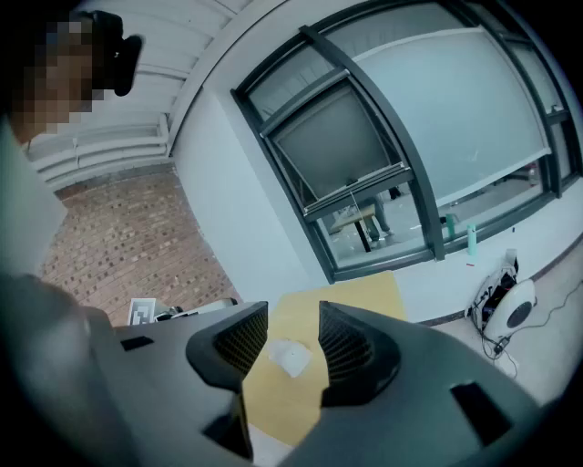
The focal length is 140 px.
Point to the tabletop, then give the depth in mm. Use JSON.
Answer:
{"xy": [364, 295], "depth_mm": 479}

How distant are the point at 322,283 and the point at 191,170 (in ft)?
5.822

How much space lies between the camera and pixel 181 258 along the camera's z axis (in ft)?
4.189

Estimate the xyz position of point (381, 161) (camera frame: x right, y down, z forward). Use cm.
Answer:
(76.2, -62.2, 98.9)

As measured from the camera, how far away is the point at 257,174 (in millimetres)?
923

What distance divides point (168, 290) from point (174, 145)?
178.9cm

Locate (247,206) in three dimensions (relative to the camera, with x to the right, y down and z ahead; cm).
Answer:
(-34.7, -21.6, 103.4)

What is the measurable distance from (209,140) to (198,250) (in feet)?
3.869

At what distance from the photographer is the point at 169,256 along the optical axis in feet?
3.879

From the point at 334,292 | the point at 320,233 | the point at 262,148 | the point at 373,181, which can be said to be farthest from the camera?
the point at 320,233

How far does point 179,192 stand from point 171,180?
0.704 ft

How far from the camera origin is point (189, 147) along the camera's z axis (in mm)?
1160

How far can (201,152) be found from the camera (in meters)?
1.092

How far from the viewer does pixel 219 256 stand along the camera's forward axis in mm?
1538

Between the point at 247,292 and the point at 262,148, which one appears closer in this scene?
the point at 262,148

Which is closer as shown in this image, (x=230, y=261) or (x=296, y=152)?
(x=296, y=152)

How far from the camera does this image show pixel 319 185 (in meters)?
1.308

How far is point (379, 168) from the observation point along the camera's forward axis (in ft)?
3.364
